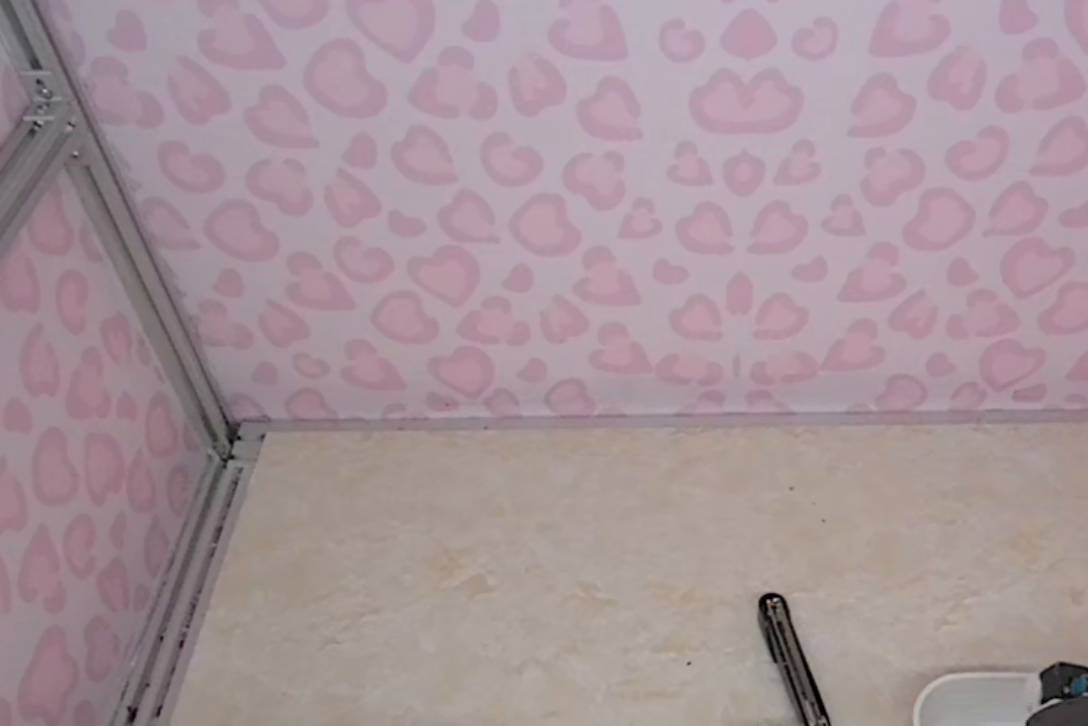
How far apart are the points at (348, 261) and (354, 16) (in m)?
0.255
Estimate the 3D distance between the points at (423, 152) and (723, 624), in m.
0.529
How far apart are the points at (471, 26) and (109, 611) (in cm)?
65.1
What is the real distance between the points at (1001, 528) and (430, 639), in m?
0.593
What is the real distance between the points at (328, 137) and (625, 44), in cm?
28.9
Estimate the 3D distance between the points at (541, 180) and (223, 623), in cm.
53.1
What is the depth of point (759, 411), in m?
1.257
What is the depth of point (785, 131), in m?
1.004
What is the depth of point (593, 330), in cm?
117.8
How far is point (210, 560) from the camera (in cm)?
114.7
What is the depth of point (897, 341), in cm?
118.6
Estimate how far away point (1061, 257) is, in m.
1.112
